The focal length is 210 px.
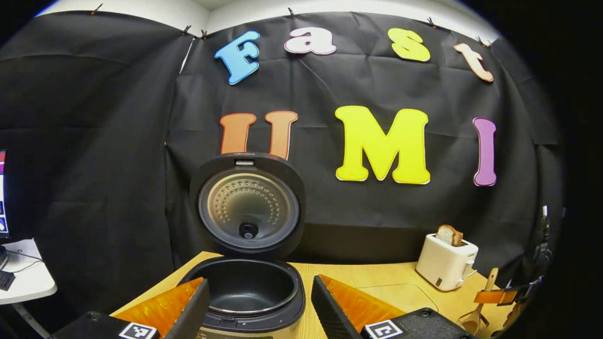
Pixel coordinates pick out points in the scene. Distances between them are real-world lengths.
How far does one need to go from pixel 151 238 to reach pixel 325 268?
69.6 cm

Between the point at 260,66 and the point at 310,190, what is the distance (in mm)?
616

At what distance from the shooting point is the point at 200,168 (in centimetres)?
31.4

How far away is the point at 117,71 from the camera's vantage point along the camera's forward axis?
52.1 cm

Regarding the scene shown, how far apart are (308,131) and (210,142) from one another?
0.38 m

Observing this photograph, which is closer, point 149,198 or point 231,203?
point 231,203

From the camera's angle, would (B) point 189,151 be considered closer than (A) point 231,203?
No

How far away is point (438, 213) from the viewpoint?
0.58 m

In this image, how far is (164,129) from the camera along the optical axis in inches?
29.40

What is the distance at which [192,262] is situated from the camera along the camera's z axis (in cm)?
56.7

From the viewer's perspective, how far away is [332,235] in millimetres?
647

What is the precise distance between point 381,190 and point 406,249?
271 millimetres

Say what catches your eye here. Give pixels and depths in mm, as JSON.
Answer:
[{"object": "cooker", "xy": [250, 311], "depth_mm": 202}]

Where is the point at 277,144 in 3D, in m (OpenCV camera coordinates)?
(-0.080, -0.099, 0.715)

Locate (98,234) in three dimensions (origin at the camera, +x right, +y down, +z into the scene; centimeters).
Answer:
(-73.9, 25.2, 45.0)

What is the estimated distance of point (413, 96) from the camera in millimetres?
610

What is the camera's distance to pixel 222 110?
2.571 ft
